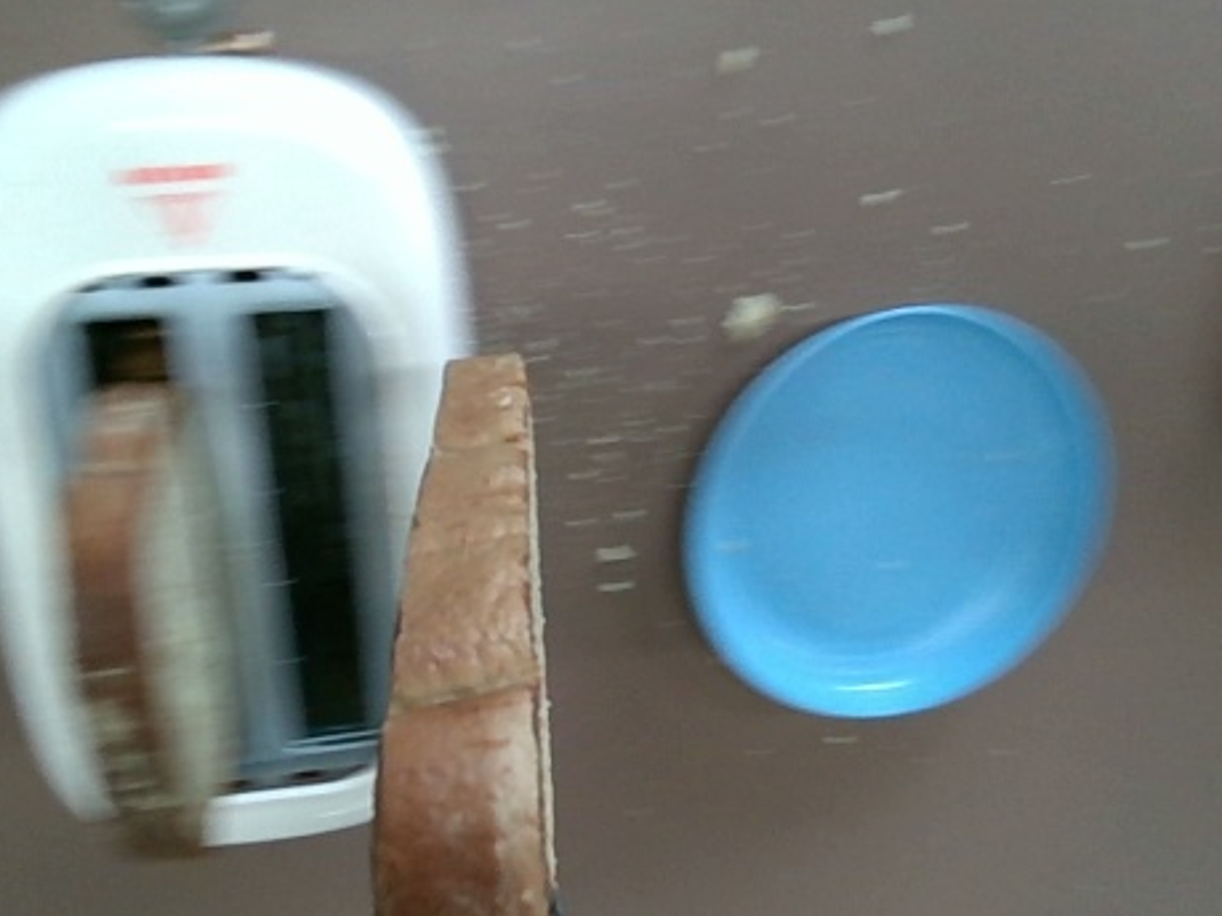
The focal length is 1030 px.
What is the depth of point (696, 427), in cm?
46.5
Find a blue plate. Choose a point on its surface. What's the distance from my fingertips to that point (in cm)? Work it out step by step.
Where the fingertips would meet: pixel (482, 886), depth ≈ 16.4 cm
Blue plate: pixel (901, 509), depth ≈ 49.1 cm
Ahead = object depth - fingertip depth = 49.1 - 16.4 = 32.7 cm
Right of the fingertips ≈ 17.9 cm
Down from the fingertips ≈ -5.6 cm
Straight-line distance = √(ahead² + right² + down²) = √(32.7² + 17.9² + (-5.6)²) = 37.7 cm
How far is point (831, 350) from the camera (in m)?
0.454
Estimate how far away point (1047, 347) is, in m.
0.485
